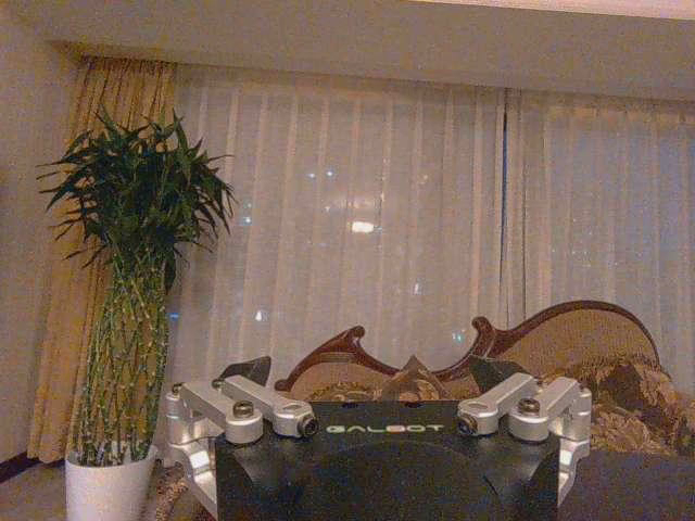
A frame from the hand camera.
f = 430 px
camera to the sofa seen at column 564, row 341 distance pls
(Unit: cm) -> 190.2 cm or so.
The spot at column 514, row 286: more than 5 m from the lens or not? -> No.
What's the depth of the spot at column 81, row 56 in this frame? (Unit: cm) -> It's 254.7 cm away.
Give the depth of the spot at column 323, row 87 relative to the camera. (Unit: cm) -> 269.4 cm, roughly.
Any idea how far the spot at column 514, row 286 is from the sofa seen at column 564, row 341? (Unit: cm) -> Straight line: 76.7 cm.
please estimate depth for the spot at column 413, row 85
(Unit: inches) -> Around 106.7 in.
